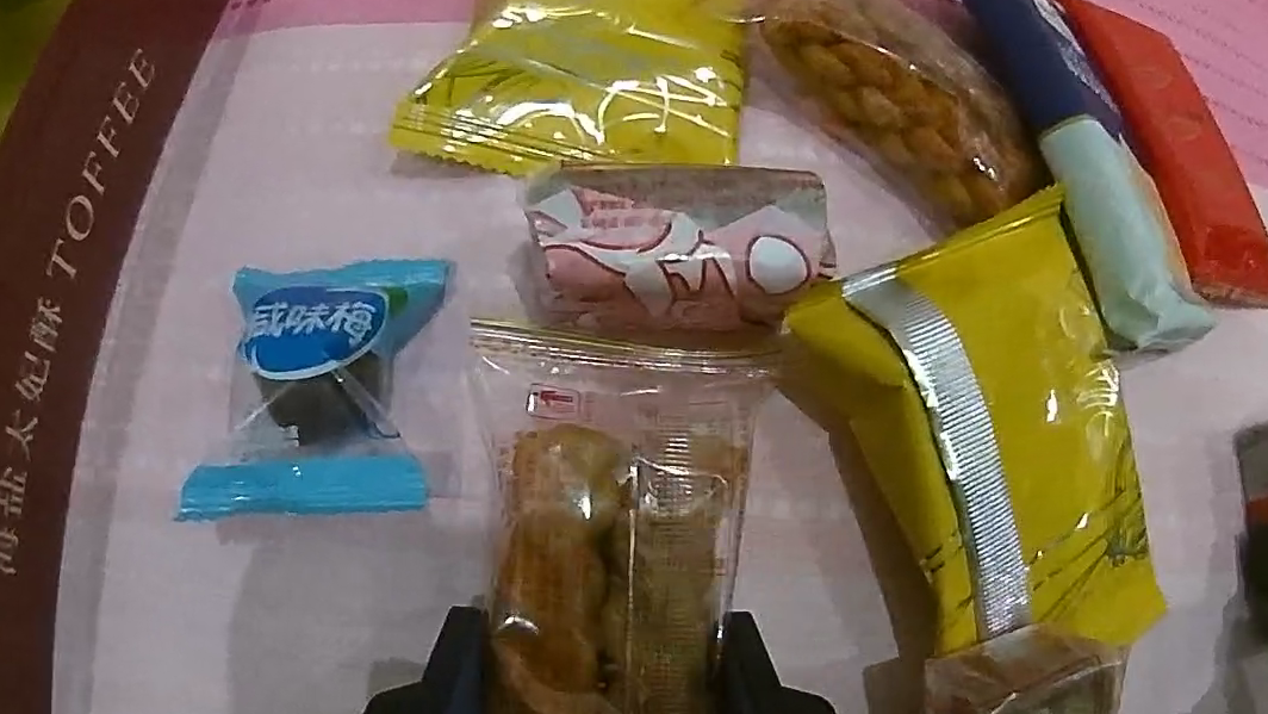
Query: Is the pink wrapped sweet narrow enough to fit between fingers with a 0.6 in opening? Reply YES or NO.
Result: NO
Query: What 3D move in camera directions (left/right, up/down, forward/back) takes the blue plum candy at pixel (315, 390) to the position of the pink wrapped sweet at pixel (678, 241)? No need to be exact.
Result: 2 in to the right, then 1 in up, then 0 in back
